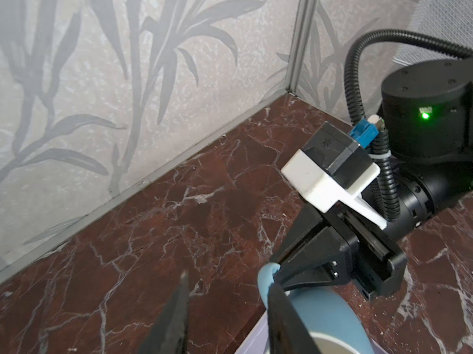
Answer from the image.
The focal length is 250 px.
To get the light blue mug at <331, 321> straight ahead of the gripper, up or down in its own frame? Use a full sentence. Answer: In the end effector's frame, the vertical direction toward the light blue mug at <331, 321> is down.
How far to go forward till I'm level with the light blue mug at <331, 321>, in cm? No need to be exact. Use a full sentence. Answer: In the gripper's forward direction, the gap from the tips to the light blue mug at <331, 321> measures 4 cm.
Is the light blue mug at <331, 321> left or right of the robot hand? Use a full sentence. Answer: The lateral correction needed for the light blue mug at <331, 321> is to the right.
